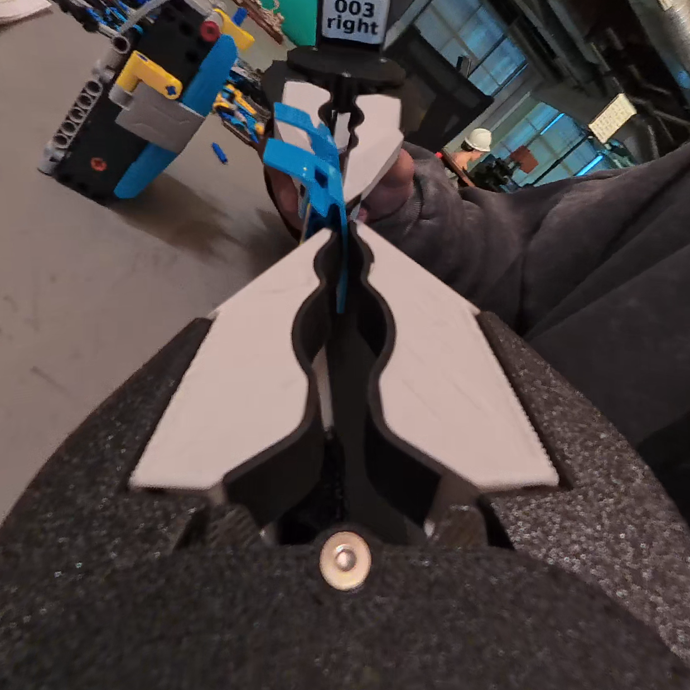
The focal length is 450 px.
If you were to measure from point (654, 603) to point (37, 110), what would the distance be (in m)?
0.322

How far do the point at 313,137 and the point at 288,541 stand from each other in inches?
5.99

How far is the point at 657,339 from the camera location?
284 millimetres

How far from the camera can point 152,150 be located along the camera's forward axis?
214mm

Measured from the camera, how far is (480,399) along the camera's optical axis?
0.079m

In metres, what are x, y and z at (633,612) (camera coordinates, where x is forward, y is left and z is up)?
(0.056, -0.033, -0.029)

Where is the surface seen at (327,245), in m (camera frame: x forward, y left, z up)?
(0.117, 0.005, 0.028)

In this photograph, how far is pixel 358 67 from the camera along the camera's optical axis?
0.792 ft

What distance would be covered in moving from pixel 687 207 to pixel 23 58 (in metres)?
0.451

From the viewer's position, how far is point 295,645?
51mm

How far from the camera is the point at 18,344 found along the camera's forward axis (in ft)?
0.525

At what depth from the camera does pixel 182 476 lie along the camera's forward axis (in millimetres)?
69

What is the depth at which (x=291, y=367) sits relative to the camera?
0.276 ft

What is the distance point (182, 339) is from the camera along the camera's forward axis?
9.0cm

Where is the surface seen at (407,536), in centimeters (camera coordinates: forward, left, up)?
(21.3, -2.8, -7.9)
